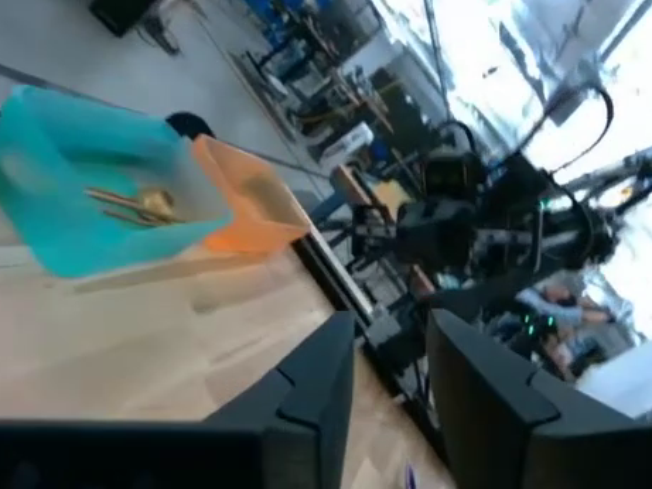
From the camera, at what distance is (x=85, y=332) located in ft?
1.05

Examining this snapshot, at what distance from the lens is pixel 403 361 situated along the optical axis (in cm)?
71.3

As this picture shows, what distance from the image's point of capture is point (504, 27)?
170.82 inches

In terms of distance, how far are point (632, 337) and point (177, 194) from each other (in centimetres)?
531.5

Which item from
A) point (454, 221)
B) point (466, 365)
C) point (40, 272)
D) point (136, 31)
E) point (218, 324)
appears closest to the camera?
point (466, 365)

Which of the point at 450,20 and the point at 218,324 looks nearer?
the point at 218,324

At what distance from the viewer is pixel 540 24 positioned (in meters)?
4.16

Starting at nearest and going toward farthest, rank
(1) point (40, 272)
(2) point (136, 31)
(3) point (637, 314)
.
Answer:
(1) point (40, 272) → (2) point (136, 31) → (3) point (637, 314)

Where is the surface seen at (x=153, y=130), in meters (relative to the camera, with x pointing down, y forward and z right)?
(-0.113, 0.469, -0.171)

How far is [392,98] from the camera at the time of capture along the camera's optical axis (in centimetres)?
477.4

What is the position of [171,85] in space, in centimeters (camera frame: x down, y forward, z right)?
(-118.5, 350.5, -114.4)

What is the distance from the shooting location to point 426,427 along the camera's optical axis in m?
0.70

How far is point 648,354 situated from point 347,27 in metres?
4.62

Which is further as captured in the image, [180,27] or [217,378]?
[180,27]

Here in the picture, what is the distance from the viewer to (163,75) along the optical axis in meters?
3.47

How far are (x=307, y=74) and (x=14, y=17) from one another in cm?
327.0

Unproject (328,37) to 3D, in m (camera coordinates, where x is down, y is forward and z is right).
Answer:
(-2.220, 4.947, 0.036)

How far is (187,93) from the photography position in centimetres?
363.0

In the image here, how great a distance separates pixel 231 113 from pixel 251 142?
0.32 m

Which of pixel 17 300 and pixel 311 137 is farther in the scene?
pixel 311 137

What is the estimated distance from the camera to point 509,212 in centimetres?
41.4

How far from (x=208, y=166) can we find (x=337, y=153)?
4.64 m

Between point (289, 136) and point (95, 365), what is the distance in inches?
201.78
